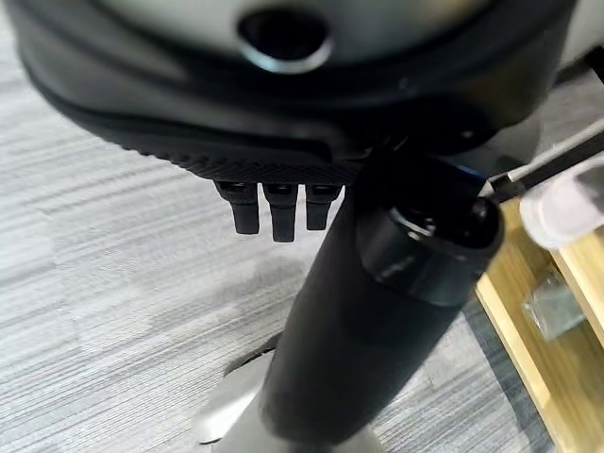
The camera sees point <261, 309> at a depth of fifty-two centimetres.
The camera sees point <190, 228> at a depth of fifty-three centimetres.
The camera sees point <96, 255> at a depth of forty-nine centimetres.
